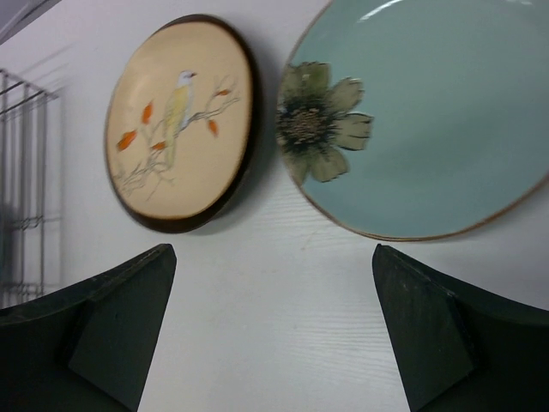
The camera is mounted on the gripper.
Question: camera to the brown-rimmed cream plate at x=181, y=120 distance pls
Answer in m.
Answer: approximately 0.348 m

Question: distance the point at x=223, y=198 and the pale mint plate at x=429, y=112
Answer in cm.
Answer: approximately 17.5 cm

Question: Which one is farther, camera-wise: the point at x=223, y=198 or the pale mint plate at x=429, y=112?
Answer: the point at x=223, y=198

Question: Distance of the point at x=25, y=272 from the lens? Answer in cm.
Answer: approximately 54.0 cm

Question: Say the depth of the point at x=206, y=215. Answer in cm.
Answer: approximately 30.6 cm

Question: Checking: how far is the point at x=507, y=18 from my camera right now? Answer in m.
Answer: approximately 0.206 m

